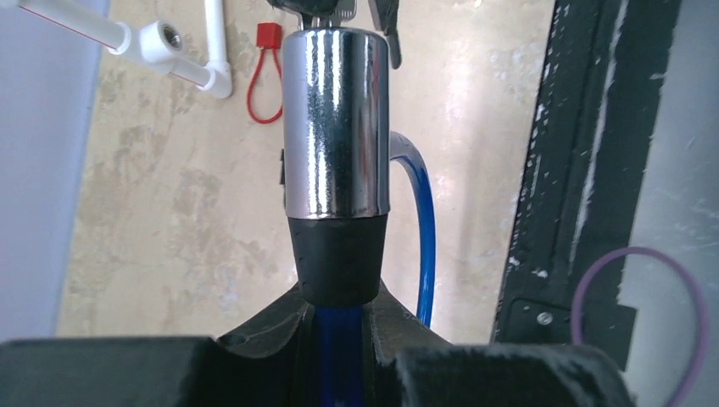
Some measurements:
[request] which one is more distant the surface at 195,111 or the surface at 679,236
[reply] surface at 195,111
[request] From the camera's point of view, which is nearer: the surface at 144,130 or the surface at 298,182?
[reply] surface at 298,182
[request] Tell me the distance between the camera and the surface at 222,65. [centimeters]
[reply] 51.2
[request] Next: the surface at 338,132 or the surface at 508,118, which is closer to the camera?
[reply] surface at 338,132
